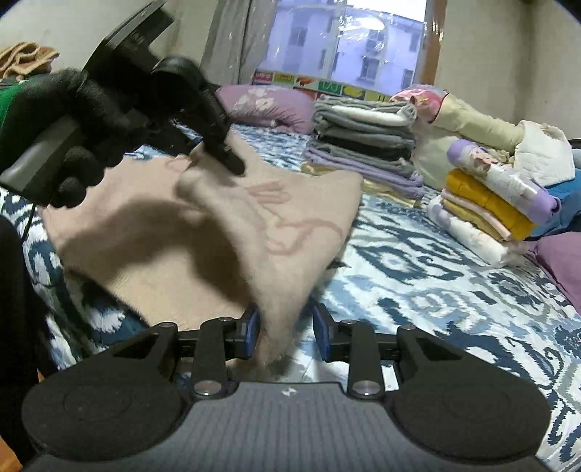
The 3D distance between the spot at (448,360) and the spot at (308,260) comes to 11.5 cm.
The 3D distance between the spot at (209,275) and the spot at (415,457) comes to 18.9 cm.
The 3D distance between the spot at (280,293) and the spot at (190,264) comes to 10.2 cm.
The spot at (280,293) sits 14.1 cm from the camera.
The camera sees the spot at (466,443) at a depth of 3.3 cm.
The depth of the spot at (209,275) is 20.3 cm.
